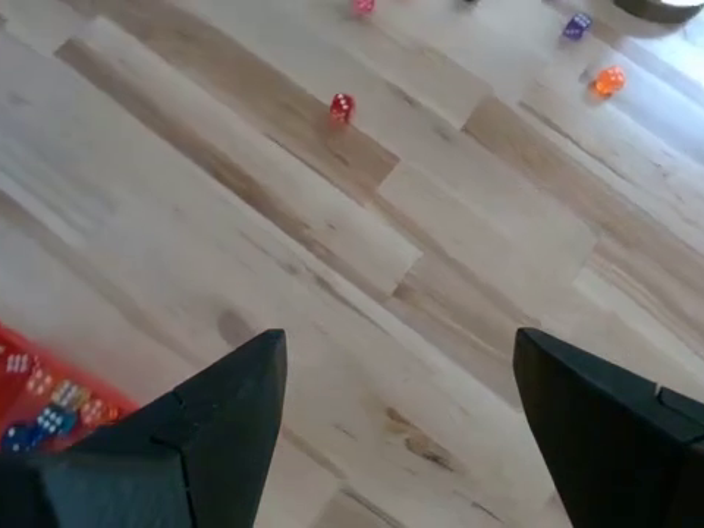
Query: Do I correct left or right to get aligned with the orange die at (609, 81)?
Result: Right.
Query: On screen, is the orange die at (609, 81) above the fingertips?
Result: Yes.
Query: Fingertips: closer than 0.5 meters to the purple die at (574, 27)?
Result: Yes.
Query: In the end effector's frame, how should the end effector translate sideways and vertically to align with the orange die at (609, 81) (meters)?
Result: Right by 0.167 meters / up by 0.059 meters.
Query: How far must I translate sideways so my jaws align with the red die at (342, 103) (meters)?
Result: Left by 0.025 meters.
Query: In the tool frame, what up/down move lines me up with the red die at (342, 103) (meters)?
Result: Up by 0.044 meters.
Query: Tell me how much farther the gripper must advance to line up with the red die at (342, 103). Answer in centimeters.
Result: About 23.7 centimeters.
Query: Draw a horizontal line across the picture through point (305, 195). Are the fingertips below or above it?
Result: Below.
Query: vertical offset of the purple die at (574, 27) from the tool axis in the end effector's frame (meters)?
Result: Up by 0.097 meters.
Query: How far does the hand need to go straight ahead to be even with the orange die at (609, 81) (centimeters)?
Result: About 27.3 centimeters.
